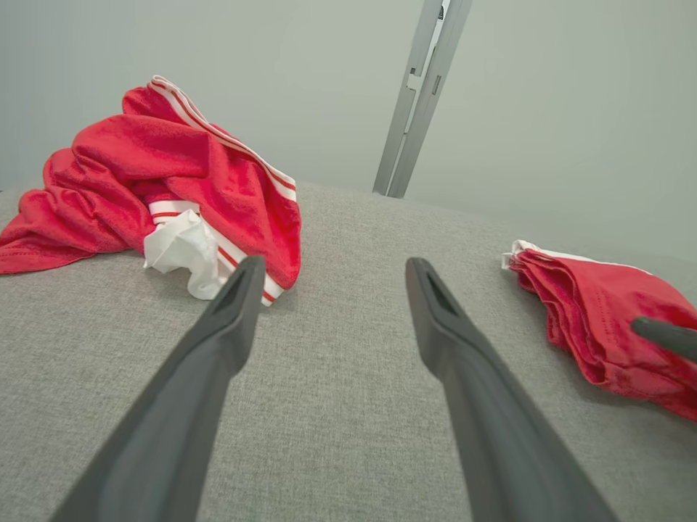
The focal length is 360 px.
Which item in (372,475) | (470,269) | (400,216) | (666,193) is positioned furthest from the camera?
(666,193)

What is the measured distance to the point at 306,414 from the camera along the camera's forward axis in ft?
0.66

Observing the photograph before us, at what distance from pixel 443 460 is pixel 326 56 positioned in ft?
2.24

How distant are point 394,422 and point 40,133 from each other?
3.093 ft

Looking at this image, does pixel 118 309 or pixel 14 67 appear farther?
pixel 14 67

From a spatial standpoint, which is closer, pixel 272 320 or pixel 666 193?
pixel 272 320

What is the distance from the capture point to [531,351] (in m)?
0.28

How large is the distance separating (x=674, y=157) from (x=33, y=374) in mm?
1097

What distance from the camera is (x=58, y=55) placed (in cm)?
62.6

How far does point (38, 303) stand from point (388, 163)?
0.68m

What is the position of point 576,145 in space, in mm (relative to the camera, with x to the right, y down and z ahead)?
(478, -244, 759)

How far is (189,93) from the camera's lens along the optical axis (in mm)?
679

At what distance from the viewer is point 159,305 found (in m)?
0.23

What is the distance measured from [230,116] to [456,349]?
75.7 centimetres

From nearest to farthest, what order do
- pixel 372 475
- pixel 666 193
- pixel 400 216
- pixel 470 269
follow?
pixel 372 475, pixel 470 269, pixel 400 216, pixel 666 193

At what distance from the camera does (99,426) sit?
17.0cm

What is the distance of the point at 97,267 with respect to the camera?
248 mm

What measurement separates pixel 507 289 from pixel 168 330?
0.947ft

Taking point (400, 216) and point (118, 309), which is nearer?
point (118, 309)

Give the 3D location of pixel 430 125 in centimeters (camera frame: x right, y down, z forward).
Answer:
(16.8, -28.2, 73.3)

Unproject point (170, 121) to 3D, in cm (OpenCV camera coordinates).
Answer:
(-14.2, -11.3, 27.0)

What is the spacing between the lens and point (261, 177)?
0.26 meters

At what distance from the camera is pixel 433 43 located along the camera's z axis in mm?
648
